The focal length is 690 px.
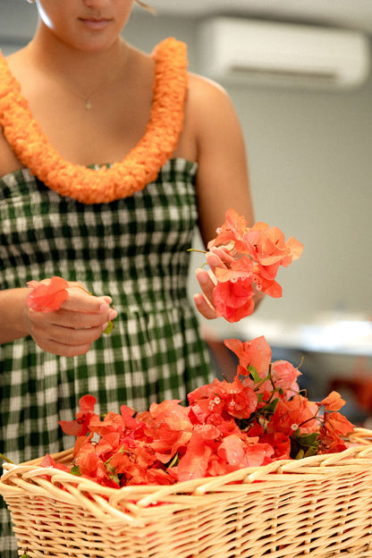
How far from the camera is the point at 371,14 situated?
4.70m

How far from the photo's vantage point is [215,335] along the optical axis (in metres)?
4.30

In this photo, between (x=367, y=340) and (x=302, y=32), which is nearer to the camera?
(x=367, y=340)

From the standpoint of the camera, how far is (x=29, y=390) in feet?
3.30

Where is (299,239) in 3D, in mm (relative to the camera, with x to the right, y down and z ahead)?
(869, -306, 5285)

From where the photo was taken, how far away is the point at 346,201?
541cm

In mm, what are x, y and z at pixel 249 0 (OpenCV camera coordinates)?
(398, -1758, 4340)

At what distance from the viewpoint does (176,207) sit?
1.04 meters

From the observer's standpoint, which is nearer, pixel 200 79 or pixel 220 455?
pixel 220 455

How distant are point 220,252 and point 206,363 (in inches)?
18.2

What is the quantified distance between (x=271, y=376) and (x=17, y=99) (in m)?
0.57

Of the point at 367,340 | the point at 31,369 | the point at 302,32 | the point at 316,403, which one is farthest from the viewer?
the point at 302,32

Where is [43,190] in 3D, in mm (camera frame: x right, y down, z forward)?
(-208, -128, 1002)

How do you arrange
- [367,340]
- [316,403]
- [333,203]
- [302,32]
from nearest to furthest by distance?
[316,403] → [367,340] → [302,32] → [333,203]

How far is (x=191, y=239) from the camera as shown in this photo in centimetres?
108

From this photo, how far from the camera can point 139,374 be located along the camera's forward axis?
1.03 metres

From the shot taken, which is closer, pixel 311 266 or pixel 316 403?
pixel 316 403

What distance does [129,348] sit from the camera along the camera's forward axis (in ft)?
3.39

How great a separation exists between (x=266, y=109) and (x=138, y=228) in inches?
167

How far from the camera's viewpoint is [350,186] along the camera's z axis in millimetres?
5402

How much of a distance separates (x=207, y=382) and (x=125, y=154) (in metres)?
0.38

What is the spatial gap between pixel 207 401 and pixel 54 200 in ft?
1.48

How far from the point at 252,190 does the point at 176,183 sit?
4094mm
